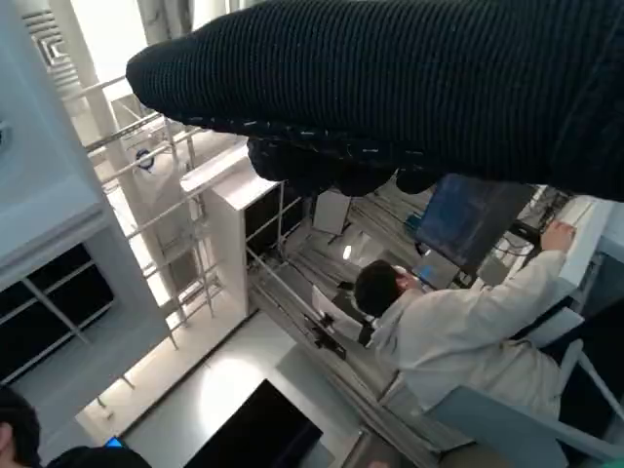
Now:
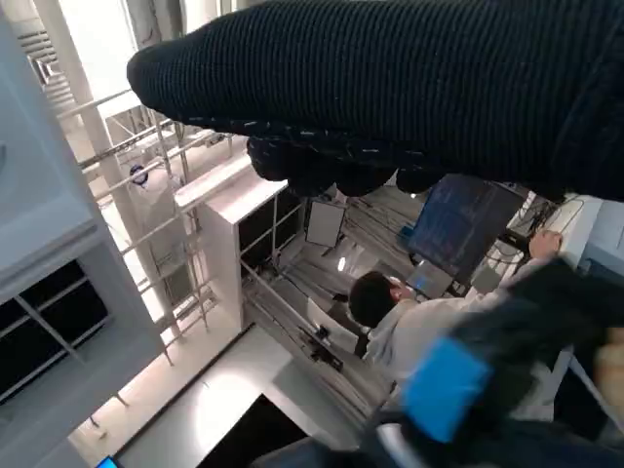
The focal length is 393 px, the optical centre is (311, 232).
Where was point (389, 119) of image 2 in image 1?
on the gripper
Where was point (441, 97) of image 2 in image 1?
on the gripper
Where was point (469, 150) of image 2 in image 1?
on the gripper
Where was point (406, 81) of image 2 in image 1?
on the gripper
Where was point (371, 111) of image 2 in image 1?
on the gripper
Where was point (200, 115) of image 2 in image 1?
on the gripper
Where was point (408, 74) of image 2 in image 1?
on the gripper
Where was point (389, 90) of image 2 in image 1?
on the gripper
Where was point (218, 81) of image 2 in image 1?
on the gripper
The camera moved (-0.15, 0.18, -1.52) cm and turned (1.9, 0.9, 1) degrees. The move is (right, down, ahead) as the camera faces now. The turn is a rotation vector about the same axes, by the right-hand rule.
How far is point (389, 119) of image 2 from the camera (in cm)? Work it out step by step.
Match in image 1: it moves with the camera, so can't triangulate
Depth by eye ~ 6.5 cm
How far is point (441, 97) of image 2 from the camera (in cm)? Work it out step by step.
Match in image 1: it moves with the camera, so can't triangulate
Depth by eye ~ 6.1 cm
